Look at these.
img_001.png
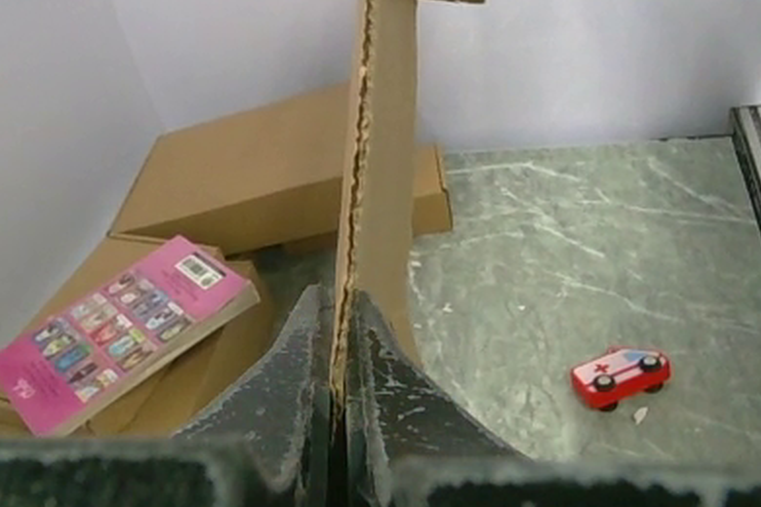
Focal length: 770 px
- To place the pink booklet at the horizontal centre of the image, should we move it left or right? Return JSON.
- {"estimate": "right"}
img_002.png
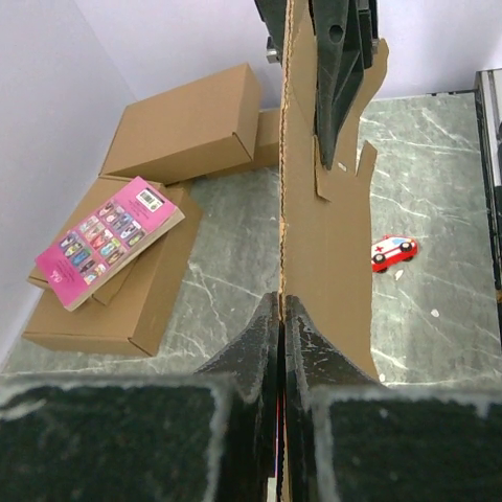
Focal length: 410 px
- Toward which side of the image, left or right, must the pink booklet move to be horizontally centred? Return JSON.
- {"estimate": "right"}
